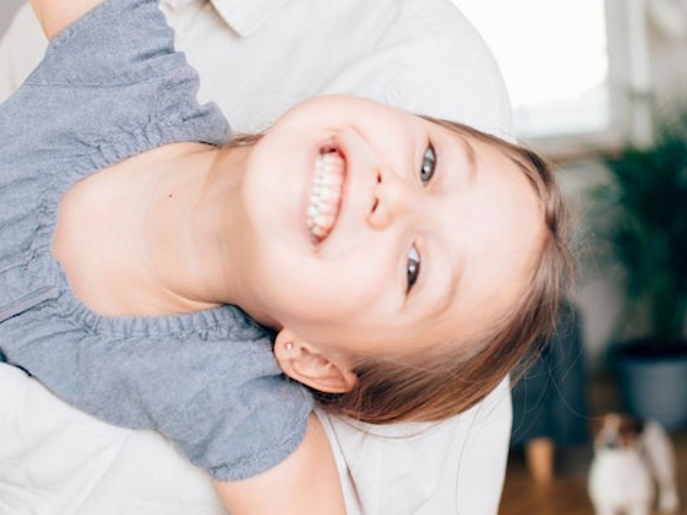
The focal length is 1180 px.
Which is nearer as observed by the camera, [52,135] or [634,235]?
[52,135]

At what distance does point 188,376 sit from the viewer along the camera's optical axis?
30.9 inches

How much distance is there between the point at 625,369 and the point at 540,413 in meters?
0.61

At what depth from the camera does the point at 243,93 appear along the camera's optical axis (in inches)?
41.1

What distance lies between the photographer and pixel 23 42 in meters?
1.13

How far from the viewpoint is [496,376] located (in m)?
0.96

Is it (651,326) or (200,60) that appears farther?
(651,326)

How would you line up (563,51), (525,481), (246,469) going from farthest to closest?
1. (563,51)
2. (525,481)
3. (246,469)

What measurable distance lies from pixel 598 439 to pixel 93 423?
2.81 m

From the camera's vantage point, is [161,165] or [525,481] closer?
[161,165]

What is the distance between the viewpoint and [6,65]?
1.17 m

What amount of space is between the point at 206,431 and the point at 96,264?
14 cm

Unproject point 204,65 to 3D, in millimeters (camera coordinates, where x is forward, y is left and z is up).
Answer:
(1060, 123, 171)

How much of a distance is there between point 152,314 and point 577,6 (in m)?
4.51

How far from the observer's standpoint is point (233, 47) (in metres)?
1.05

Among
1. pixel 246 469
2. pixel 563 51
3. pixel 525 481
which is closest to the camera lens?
pixel 246 469

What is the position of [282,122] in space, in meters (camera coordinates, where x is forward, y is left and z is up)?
(0.83, 0.04, 0.10)

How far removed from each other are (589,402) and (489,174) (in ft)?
12.8

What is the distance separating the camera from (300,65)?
1.02 metres

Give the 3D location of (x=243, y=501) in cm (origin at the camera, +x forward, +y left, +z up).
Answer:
(79, 6, -16)

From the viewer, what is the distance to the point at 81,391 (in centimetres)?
77

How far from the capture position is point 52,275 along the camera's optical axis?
0.79m

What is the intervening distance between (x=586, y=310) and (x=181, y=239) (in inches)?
174
